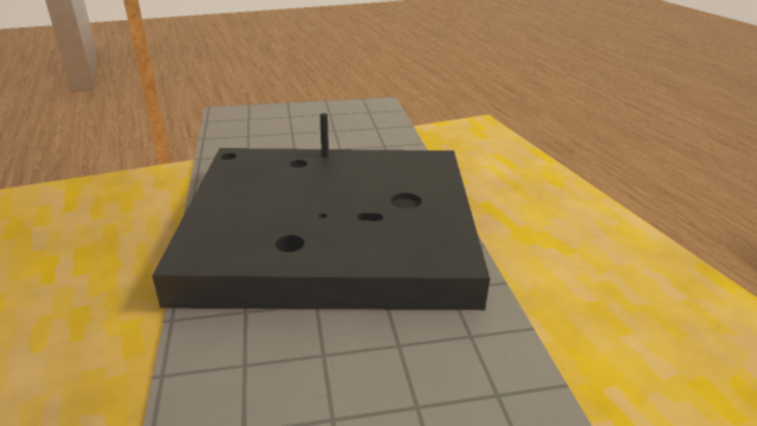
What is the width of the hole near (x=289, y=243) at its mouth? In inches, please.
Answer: 0.8 inches
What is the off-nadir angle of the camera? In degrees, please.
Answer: 58°
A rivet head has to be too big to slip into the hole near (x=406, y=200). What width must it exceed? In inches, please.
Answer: 0.9 inches
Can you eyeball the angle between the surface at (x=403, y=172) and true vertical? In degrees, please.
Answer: 90°
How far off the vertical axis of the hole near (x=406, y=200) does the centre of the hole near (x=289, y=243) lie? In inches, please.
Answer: 3.9 inches
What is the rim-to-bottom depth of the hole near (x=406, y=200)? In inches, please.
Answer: 0.2 inches
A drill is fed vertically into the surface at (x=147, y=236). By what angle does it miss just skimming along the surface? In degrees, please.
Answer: 90°
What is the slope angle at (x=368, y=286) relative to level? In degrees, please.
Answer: 90°
